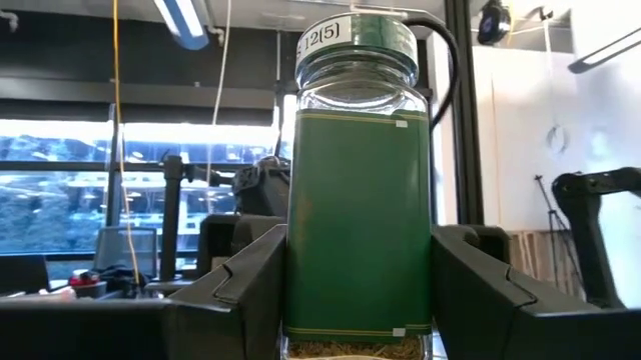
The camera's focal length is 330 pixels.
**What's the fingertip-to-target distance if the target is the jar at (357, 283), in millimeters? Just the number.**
24

